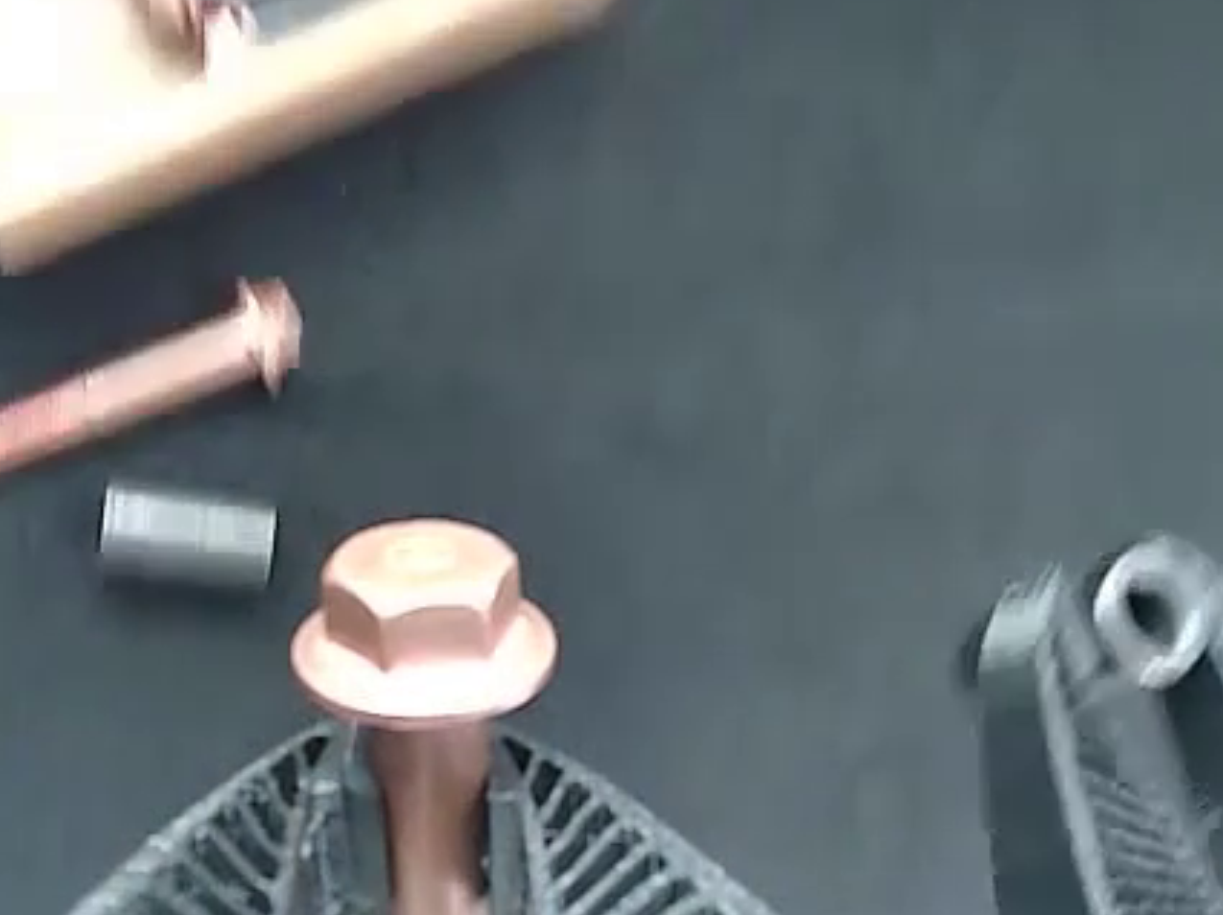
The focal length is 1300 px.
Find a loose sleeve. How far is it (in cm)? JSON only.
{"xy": [191, 539], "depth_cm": 28.3}
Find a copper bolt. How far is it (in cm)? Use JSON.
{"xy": [421, 887], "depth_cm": 13.0}
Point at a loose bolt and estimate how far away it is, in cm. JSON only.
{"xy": [119, 395], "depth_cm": 28.2}
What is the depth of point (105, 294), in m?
0.285
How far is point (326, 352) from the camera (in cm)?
29.4
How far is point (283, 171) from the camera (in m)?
0.297
